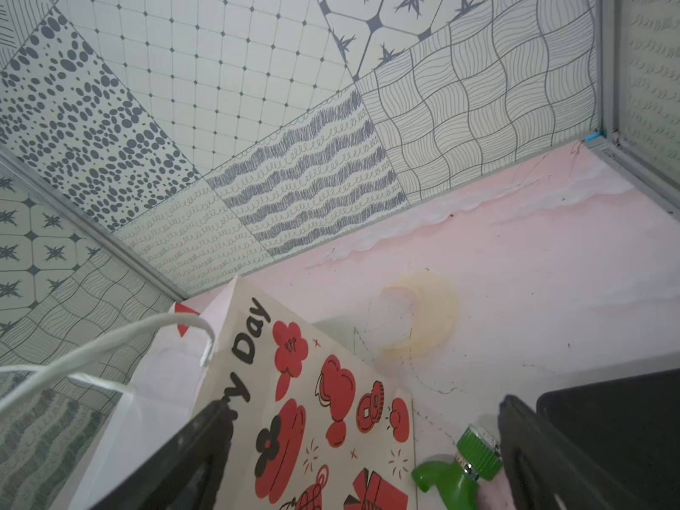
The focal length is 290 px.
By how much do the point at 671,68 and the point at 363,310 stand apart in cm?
54.0

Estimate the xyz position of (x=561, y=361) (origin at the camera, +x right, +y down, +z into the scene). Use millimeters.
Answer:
(238, 106, 290)

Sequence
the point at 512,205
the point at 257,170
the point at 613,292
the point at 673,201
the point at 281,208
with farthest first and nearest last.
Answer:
the point at 281,208, the point at 257,170, the point at 512,205, the point at 673,201, the point at 613,292

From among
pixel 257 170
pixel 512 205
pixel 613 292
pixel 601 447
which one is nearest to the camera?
pixel 601 447

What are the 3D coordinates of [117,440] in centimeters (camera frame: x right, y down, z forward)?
(-13.9, 10.9, 19.3)

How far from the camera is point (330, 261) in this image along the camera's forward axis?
0.657m

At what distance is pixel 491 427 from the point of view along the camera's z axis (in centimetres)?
28.8

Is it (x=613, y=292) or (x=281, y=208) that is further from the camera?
(x=281, y=208)

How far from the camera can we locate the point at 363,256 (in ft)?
1.986

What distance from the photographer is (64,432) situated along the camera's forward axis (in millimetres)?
689

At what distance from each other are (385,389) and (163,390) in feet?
0.681

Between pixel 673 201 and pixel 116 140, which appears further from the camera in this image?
pixel 116 140

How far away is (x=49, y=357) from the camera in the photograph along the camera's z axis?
0.703 meters

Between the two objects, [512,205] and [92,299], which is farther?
[92,299]

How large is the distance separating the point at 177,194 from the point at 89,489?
26.73 inches

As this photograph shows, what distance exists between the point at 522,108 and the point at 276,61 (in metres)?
0.464

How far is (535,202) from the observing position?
1.470 ft

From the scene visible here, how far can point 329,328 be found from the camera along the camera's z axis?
515 millimetres

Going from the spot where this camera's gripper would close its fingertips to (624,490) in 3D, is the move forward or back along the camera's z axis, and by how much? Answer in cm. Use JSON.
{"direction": "back", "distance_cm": 4.0}

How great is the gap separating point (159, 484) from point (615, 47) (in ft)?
2.251

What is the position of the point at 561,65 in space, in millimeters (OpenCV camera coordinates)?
(384, -306, 460)

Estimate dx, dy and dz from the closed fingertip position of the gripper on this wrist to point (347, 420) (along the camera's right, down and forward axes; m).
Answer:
(0.000, 0.089, 0.161)

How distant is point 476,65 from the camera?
1.567 ft

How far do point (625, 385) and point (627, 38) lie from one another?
505 millimetres

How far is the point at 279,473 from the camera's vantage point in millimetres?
193

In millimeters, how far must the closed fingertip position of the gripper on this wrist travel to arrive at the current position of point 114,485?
177

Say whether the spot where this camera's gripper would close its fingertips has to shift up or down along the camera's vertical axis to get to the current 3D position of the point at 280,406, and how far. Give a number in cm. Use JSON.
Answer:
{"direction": "down", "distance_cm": 4.8}
